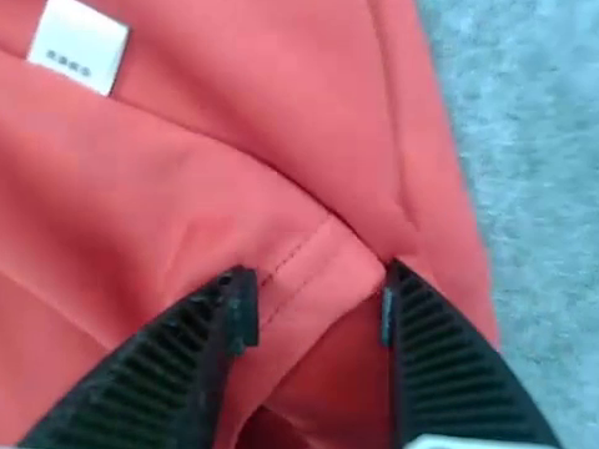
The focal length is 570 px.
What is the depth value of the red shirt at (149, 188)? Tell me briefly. 132 millimetres or so.
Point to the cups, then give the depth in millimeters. I don't see the cups anywhere in the frame.
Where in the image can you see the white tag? (79, 41)
